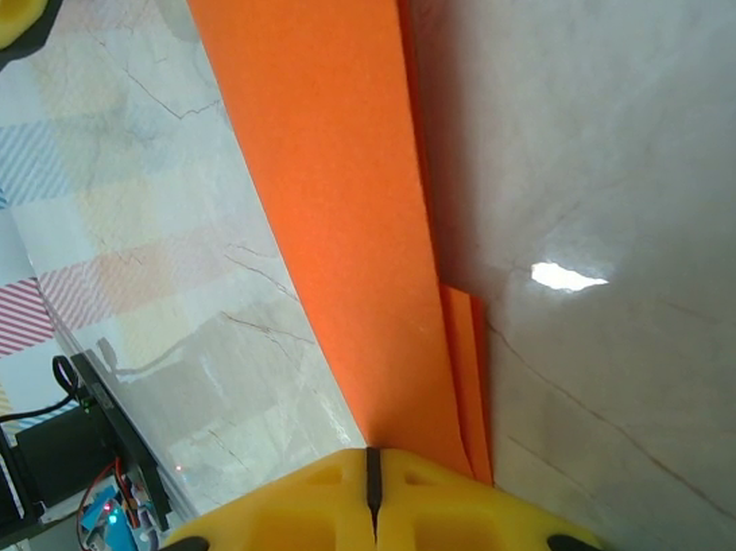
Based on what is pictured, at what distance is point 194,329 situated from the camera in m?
0.164

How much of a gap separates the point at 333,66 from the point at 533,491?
0.059m

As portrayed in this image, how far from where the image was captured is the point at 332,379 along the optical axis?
0.102 m

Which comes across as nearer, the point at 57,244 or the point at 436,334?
the point at 436,334

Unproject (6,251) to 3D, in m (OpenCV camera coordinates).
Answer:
(-0.417, -0.028, 0.606)

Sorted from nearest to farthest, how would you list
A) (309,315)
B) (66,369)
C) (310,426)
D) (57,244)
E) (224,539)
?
(224,539)
(309,315)
(310,426)
(57,244)
(66,369)

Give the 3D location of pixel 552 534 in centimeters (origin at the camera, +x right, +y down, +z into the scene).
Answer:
(2.2, 3.1, 6.2)

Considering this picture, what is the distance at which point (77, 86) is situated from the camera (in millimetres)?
175

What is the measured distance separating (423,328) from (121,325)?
0.778 ft

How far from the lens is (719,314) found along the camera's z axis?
43mm

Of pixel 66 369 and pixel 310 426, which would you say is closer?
pixel 310 426

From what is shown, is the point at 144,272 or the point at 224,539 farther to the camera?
the point at 144,272

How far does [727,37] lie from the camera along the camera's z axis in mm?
36

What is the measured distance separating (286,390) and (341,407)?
0.92 inches

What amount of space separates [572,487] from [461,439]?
0.052 feet

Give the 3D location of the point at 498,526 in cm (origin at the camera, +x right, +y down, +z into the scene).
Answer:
(1.6, 3.2, 6.6)

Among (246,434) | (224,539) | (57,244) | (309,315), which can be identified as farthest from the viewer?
(57,244)

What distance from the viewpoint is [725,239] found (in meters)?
0.041

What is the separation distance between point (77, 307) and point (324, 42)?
0.388 m

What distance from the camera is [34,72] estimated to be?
222 millimetres

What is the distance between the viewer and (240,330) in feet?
0.435

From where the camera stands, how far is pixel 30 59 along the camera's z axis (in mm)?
220

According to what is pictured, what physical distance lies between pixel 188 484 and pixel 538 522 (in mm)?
253
